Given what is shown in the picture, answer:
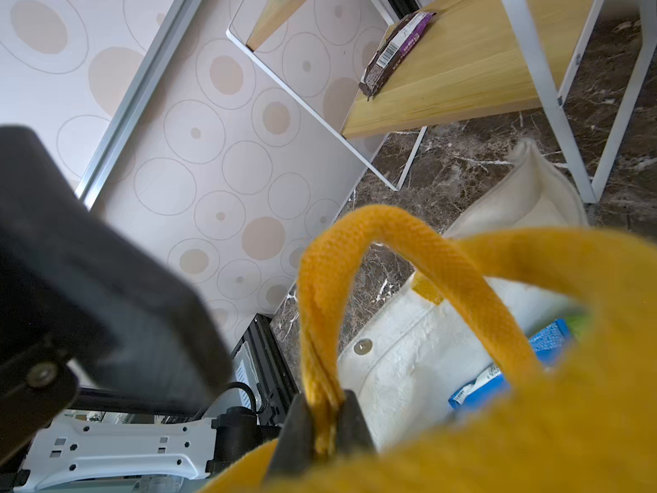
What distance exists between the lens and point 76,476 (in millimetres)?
305

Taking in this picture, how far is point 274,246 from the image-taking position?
688 millimetres

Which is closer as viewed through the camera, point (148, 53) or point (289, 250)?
point (148, 53)

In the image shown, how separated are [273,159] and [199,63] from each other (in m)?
0.201

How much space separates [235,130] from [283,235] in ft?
0.793

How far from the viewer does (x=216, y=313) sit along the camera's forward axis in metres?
0.694

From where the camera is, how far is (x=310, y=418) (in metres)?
0.080

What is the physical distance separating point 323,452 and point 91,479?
40.4 centimetres

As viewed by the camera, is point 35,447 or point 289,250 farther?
point 289,250

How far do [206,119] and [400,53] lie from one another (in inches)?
14.20

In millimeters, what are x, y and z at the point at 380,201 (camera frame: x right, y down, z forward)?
(104, -85, 573)

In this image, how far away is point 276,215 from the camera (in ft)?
2.163

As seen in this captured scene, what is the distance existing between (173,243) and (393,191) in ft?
1.530

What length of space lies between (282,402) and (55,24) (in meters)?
0.672

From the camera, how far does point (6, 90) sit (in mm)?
413

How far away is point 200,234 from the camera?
1.992 ft

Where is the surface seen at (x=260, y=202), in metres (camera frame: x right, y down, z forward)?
(-0.153, -0.092, 0.633)

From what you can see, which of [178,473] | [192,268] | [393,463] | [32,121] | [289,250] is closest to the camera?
[393,463]

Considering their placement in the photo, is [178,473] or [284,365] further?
[284,365]

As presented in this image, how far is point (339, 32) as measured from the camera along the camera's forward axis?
1.874ft

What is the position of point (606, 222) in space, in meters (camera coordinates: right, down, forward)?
(0.296, -0.024, 0.302)

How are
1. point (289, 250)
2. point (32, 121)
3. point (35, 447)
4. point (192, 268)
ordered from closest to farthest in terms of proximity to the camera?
point (35, 447), point (32, 121), point (192, 268), point (289, 250)

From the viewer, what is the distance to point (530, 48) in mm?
196
